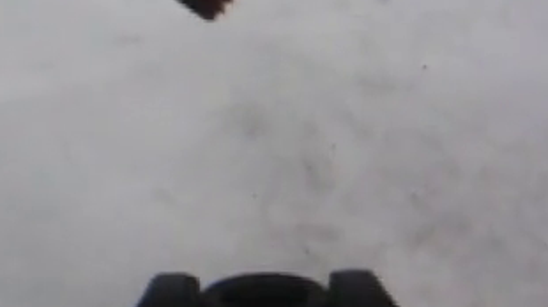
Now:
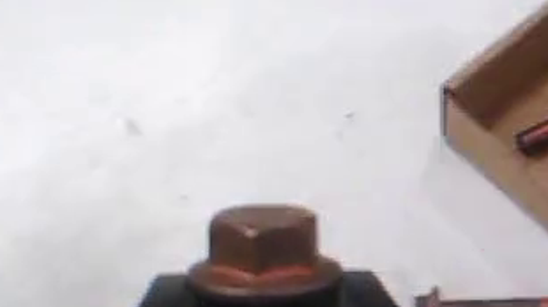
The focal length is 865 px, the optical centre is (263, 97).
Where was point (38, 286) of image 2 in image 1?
[253, 89]
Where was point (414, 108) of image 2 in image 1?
out of view
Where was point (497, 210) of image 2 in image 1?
out of view
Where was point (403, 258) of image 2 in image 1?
out of view
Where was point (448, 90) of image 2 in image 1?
out of view
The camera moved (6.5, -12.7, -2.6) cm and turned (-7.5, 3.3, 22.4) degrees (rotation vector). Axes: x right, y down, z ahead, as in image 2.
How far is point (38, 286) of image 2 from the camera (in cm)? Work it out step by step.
Same point in image 1: (253, 89)
Lens distortion: small
With the camera's turn undone = (253, 89) rotated by (7.5, -3.3, -22.4) degrees = (180, -8)
Shift in y = -8 − 286 = -294 px
Pixels from centre = -8 − 97 = -105 px
Depth = (focal length × move down − pixels from centre × move ahead) ÷ shift = (865 × (-12.7) − (-105) × (-2.6)) ÷ (-294) = (-10985.5 − 273) ÷ (-294) = -11258.5 ÷ (-294) = 38.3 cm
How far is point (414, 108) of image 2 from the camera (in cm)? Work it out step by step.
Same point in image 1: out of view, so can't triangulate
Depth by eye ≈ 41.0 cm
